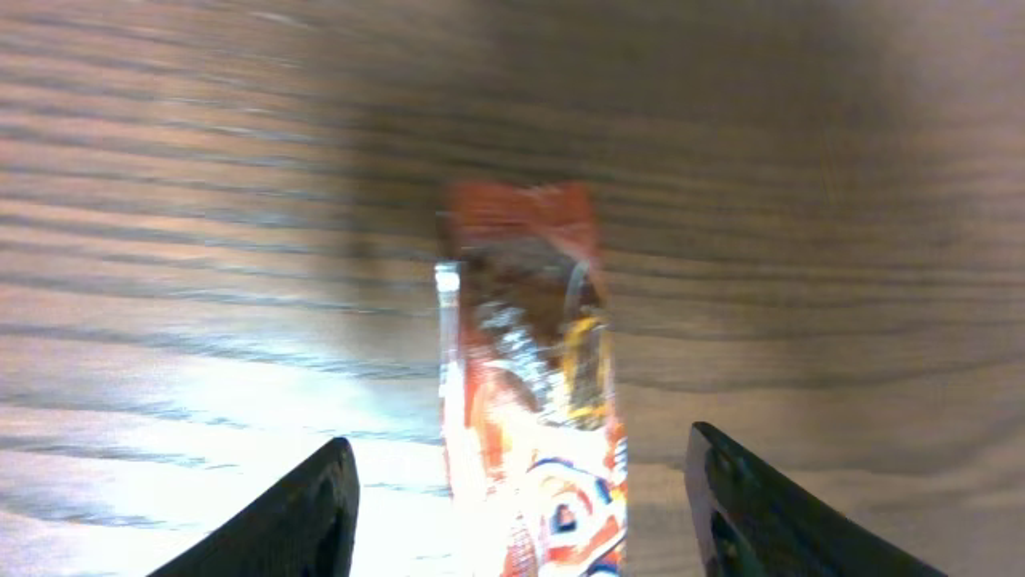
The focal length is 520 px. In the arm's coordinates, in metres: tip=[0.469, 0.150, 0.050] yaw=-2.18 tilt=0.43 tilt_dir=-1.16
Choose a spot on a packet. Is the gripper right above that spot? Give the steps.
Packet: at (532, 425)
Spot straight below the gripper: (474, 418)
Offset right in the image ≈ 0.013 m
Offset up in the image ≈ -0.002 m
Image right, in the arm's axes = (cos(yaw), sin(yaw)) = (cos(-2.18), sin(-2.18)) = (-0.572, -0.820)
Image up, in the arm's axes = (-sin(yaw), cos(yaw)) = (0.820, -0.572)
Move = offset right × image right + offset up × image up = 0.013 × (-0.572, -0.820) + (-0.002) × (0.820, -0.572) = (-0.009, -0.010) m
Target = tip + move = (0.469, 0.150) + (-0.009, -0.010) = (0.460, 0.140) m
Distance to move = √((-0.009)² + (-0.010)²) = 0.013 m
Lined up (within 0.02 m)? 0.013 < 0.02, so yes
